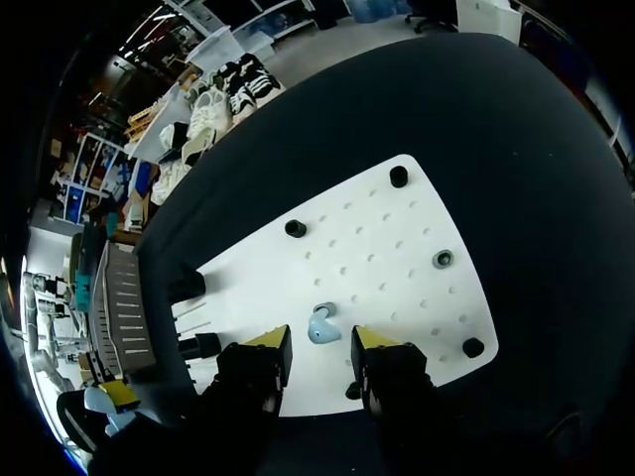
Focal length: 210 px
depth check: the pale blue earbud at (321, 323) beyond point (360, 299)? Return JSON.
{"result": false}
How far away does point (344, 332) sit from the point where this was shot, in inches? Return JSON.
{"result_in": 5.1}
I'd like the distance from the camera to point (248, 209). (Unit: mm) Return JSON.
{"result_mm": 188}
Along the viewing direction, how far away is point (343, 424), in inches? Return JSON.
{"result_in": 4.9}
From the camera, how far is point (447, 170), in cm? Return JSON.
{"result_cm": 12.7}
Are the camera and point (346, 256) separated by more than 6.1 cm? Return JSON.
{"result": true}
